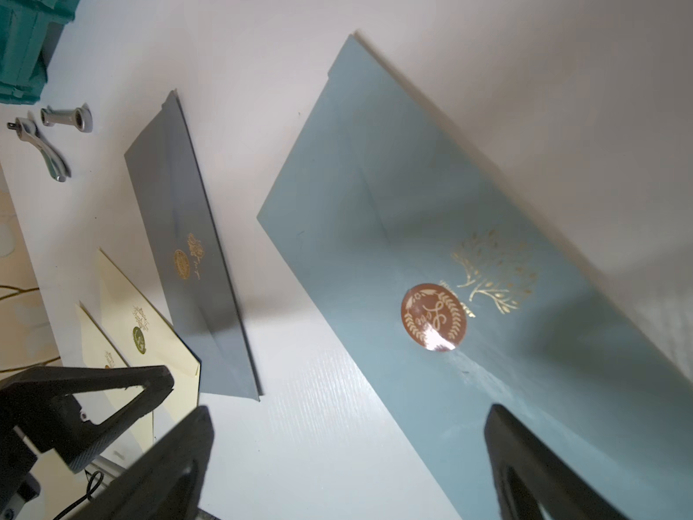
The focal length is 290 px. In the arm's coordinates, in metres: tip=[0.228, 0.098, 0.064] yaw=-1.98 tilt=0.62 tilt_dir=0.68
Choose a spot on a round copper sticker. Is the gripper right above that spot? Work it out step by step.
Round copper sticker: at (433, 316)
Where the gripper would land: (411, 348)
Offset right in the image ~ 0.010 m
Offset up in the image ~ 0.017 m
Image right, in the arm's axes = (cos(yaw), sin(yaw)) = (cos(-1.98), sin(-1.98)) = (-0.398, -0.917)
Image up, in the arm's axes = (-sin(yaw), cos(yaw)) = (0.917, -0.398)
Move = offset right * image right + offset up * image up = 0.010 * (-0.398, -0.917) + 0.017 * (0.917, -0.398) = (0.012, -0.016) m
Goal = tip + move = (0.228, 0.098) + (0.012, -0.016) = (0.240, 0.082) m
Length of the move = sqrt(0.012**2 + (-0.016)**2) = 0.02000 m
Lined up (within 0.02 m)? 0.02000 >= 0.02, so no
